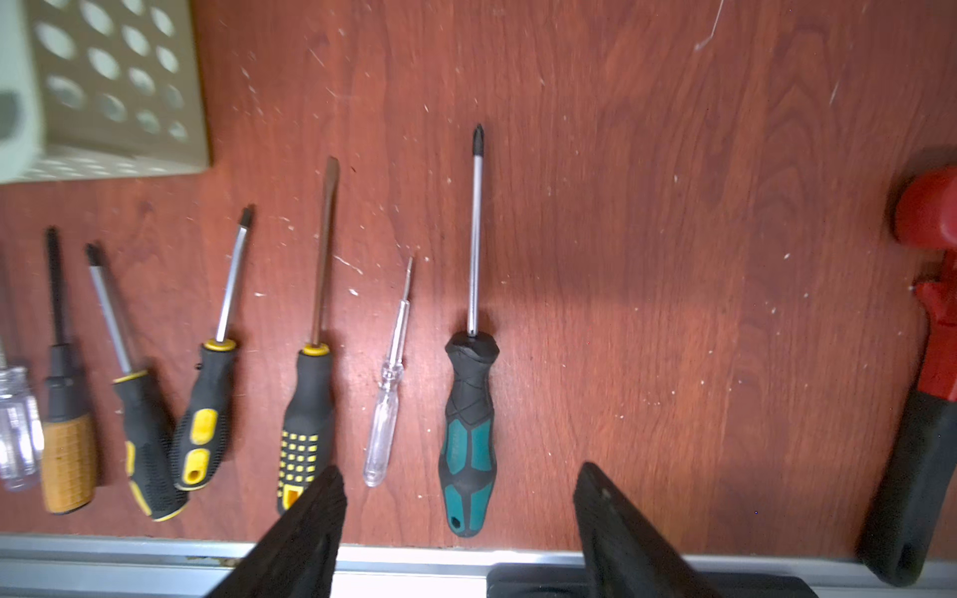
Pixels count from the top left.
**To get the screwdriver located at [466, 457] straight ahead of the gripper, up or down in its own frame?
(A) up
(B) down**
(B)

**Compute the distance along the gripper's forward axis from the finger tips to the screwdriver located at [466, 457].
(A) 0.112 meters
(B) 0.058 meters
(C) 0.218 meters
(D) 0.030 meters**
(B)

